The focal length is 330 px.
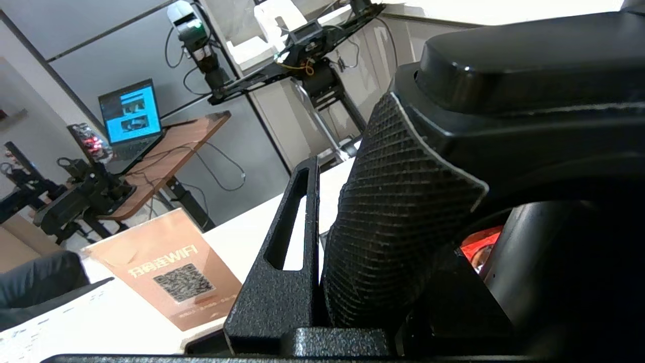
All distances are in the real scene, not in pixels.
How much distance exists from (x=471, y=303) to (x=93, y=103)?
1.639 metres

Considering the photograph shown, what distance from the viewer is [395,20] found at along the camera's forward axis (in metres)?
1.273

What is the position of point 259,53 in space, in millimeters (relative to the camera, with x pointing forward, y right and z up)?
(1494, -288, 600)

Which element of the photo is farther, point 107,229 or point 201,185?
point 201,185

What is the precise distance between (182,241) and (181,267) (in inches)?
1.38

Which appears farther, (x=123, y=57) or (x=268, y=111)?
(x=268, y=111)

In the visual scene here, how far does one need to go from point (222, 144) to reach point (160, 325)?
1305mm

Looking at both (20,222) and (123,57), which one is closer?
(123,57)

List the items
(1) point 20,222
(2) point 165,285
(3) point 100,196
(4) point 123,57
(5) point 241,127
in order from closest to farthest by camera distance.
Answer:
(2) point 165,285
(3) point 100,196
(4) point 123,57
(5) point 241,127
(1) point 20,222

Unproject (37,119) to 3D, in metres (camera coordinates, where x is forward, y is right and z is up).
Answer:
(2.933, -2.569, 0.595)

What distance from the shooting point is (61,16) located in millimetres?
1156

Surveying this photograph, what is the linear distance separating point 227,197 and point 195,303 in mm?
1439

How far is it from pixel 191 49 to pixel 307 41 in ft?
1.255

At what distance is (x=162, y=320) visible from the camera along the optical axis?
1.375ft

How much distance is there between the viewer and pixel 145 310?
17.65 inches

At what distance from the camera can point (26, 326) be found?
0.516m

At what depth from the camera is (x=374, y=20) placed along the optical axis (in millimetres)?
1414

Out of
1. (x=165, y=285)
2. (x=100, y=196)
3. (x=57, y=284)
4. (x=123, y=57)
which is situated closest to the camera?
(x=165, y=285)

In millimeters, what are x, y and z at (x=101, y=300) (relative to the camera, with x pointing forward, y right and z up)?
(506, -344, -179)

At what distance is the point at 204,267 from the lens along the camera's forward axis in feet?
1.162

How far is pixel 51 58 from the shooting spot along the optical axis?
121.8 cm

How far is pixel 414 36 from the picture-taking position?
1203 millimetres

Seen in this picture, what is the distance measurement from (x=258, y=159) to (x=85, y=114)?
0.777 metres
